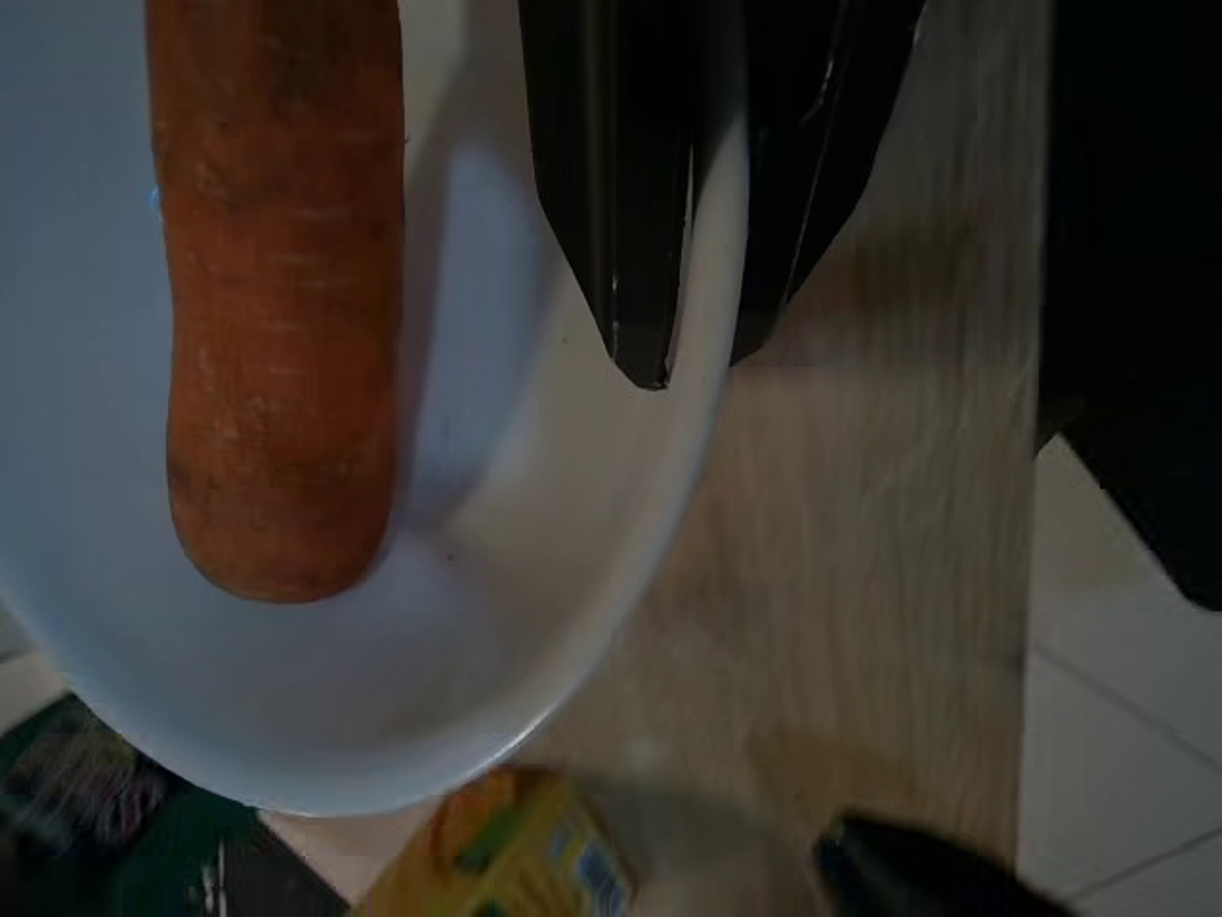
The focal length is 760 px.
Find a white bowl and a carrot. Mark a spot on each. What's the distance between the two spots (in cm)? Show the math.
White bowl: pixel (384, 679), depth ≈ 11.0 cm
Carrot: pixel (273, 94), depth ≈ 8.8 cm
Offset in the image plane ≈ 7.5 cm
Depth offset = 11.0 − 8.8 = 2.2 cm
Straight-line distance = √(offset in the image plane² + depth offset²) = √(7.5² + 2.2²) = 7.8 cm
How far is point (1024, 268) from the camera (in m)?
0.14
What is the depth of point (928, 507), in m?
0.17
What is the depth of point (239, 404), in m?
0.11
